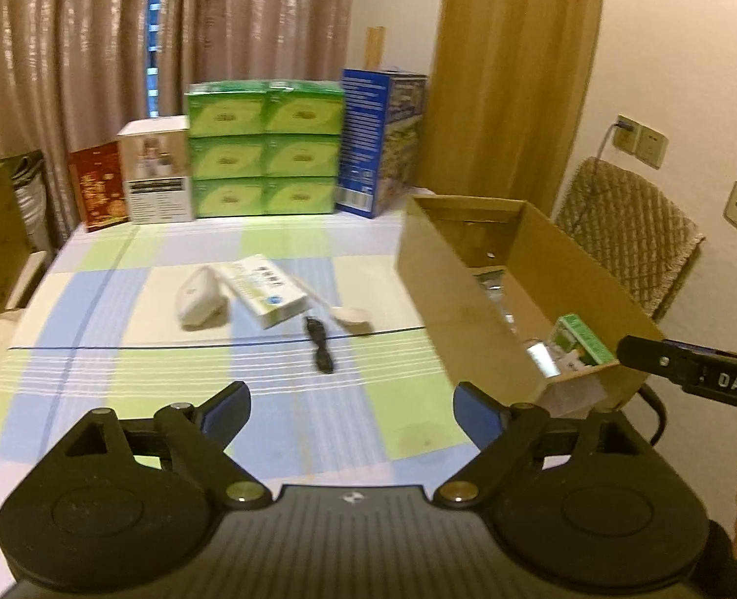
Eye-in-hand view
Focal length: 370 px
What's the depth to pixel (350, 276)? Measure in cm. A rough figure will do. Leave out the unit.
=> 54
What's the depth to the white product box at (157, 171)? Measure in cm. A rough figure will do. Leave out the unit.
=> 53
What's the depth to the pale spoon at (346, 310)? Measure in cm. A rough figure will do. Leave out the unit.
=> 47
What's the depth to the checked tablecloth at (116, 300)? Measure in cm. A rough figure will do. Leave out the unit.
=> 43
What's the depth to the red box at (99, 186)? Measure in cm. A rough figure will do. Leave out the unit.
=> 50
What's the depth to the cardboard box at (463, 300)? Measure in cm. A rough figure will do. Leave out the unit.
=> 36
